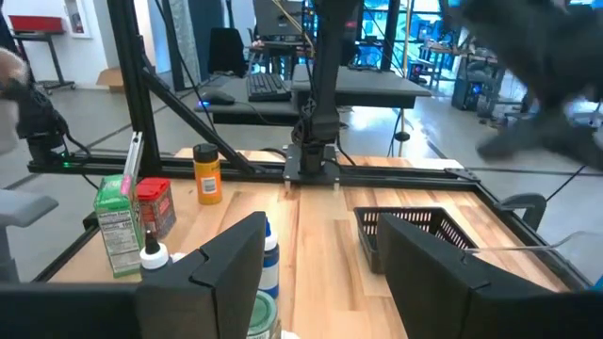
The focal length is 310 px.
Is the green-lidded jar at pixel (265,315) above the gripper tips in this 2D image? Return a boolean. false
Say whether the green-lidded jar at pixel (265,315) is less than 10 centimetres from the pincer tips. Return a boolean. false
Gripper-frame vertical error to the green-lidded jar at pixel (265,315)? down: 14.2 centimetres
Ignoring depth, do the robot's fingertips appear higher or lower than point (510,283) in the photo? higher
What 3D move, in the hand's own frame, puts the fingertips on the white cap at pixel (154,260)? left: 16.6 centimetres, then down: 14.7 centimetres, then forward: 17.4 centimetres
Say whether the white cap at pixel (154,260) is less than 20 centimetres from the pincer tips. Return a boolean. false
